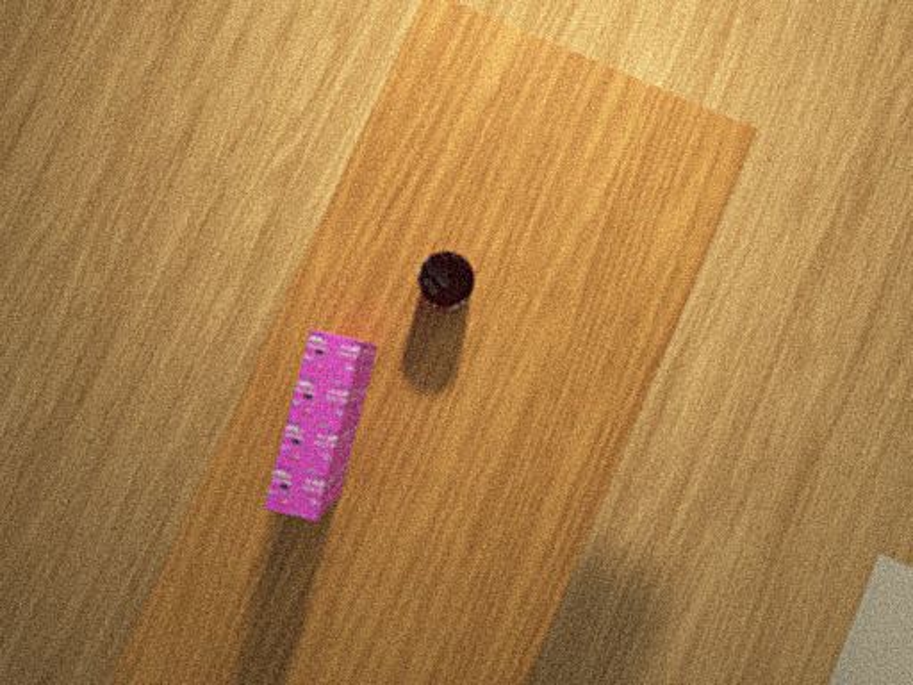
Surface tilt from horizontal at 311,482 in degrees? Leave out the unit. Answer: 0
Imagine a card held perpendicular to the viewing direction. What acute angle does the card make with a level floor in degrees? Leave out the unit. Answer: 3
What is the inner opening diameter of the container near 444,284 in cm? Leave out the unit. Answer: 7.2
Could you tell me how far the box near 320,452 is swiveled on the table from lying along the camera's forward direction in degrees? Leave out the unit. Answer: 13
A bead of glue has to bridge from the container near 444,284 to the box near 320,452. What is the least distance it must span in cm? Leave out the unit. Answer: 8.9
